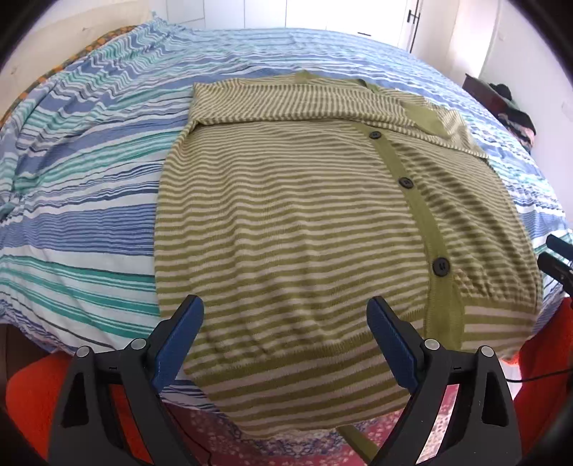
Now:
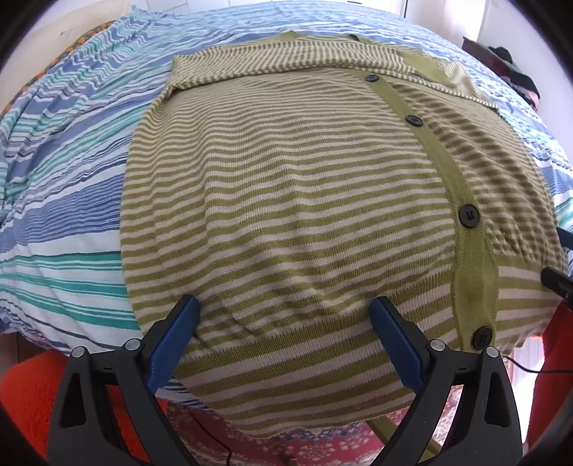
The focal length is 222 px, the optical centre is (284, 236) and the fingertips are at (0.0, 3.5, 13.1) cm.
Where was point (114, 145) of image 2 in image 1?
[138, 170]
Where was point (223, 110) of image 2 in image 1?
[246, 158]
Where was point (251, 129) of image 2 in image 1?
[271, 183]
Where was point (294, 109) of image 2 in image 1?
[308, 166]
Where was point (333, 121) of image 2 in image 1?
[339, 182]
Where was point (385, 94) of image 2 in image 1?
[384, 153]
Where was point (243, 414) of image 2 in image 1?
[249, 416]
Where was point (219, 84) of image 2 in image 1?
[240, 126]
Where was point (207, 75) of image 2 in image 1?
[228, 113]
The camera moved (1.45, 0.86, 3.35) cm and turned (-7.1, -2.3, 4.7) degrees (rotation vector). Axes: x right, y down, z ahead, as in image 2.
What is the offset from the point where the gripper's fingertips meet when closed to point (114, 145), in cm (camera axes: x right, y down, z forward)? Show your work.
In image 1: (138, 170)
Lens distortion: too large to triangulate
Estimated depth ≈ 16.6 cm
Right of the camera ≈ -17.8 cm
Down from the camera ≈ -9.6 cm
From the fingertips = (right, down, depth) − fingertips = (-17.8, -9.6, 16.6) − (0.0, 3.5, 13.1) = (-17.8, -13.1, 3.5) cm
Would the fingertips close on that exact spot? no
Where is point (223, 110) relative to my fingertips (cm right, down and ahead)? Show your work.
In image 1: (246, 158)
Lens distortion: too large to triangulate
Estimated depth ≈ 15.4 cm
Right of the camera ≈ -4.9 cm
Down from the camera ≈ -10.3 cm
From the fingertips = (right, down, depth) − fingertips = (-4.9, -10.3, 15.4) − (0.0, 3.5, 13.1) = (-4.9, -13.8, 2.3) cm
Would the fingertips close on that exact spot? no
